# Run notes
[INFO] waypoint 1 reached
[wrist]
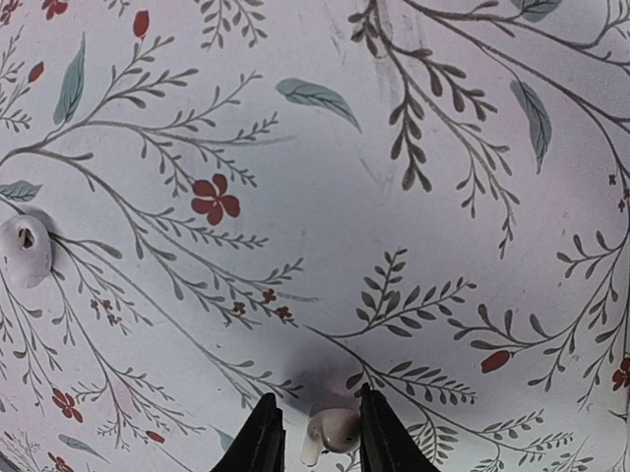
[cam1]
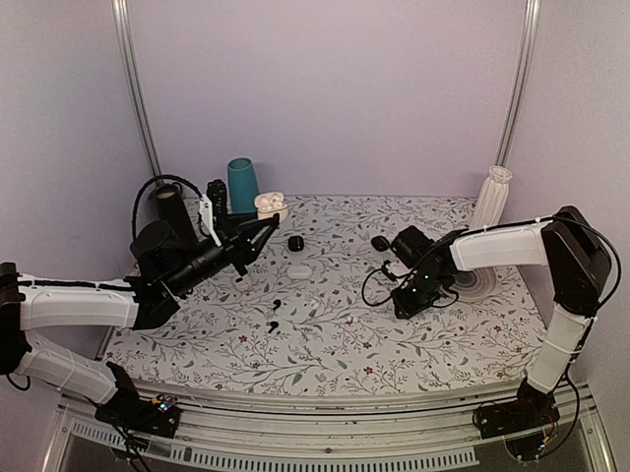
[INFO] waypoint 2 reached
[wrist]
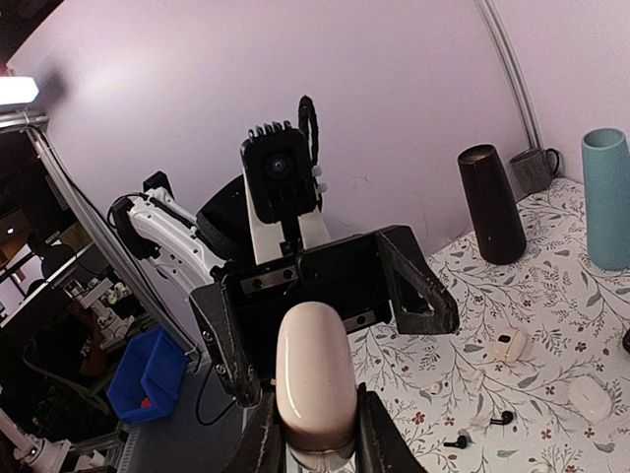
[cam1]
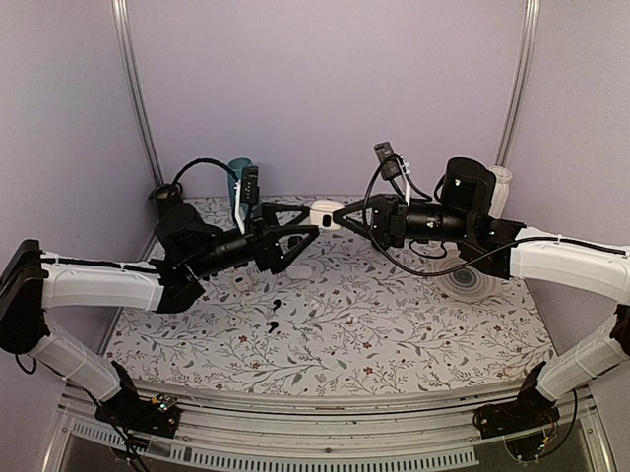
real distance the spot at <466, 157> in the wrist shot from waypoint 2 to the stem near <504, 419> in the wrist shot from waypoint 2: 0.408 m
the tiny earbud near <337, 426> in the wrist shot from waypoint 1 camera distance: 0.085 m
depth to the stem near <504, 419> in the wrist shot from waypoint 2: 0.327 m
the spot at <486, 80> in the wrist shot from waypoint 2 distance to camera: 0.651 m
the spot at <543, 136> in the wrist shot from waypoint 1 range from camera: 0.082 m
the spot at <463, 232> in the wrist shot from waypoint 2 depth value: 0.780 m
